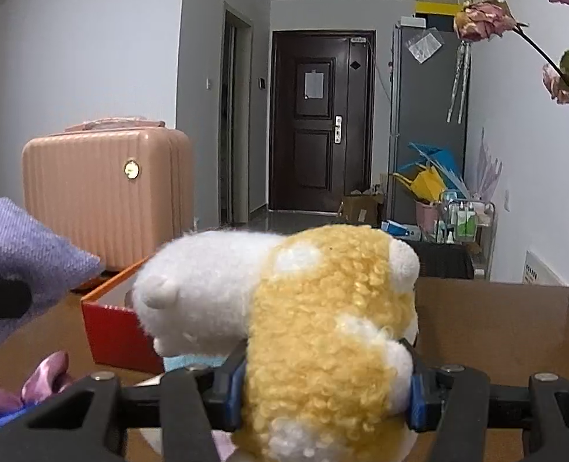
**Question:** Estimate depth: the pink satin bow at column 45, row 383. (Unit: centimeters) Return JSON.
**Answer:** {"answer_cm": 29.6}

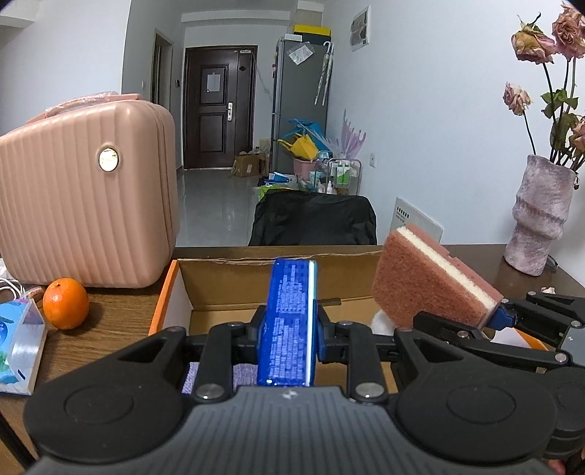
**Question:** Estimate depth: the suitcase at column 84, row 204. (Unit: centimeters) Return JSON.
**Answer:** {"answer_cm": 24.2}

